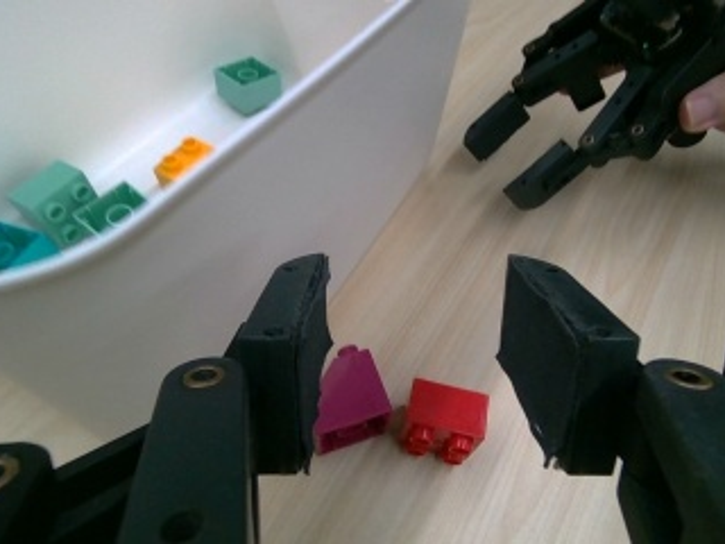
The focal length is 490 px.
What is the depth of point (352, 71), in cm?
13.9
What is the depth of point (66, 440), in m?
0.21
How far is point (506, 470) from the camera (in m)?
0.22
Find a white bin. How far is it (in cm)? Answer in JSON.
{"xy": [71, 80], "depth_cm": 25.3}
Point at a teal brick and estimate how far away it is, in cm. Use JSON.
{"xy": [248, 80], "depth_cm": 32.1}
